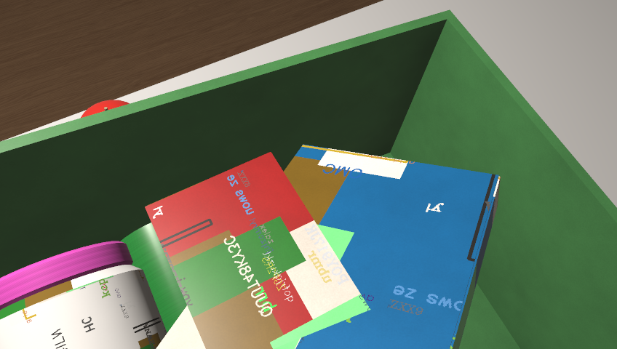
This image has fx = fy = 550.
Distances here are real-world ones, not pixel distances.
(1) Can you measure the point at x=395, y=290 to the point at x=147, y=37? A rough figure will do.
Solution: About 1732 mm, straight-line.
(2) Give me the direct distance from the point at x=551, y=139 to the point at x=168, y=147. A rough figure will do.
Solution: Best guess: 238 mm.
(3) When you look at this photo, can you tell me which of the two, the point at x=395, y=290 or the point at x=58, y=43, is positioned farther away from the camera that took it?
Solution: That's the point at x=58, y=43.
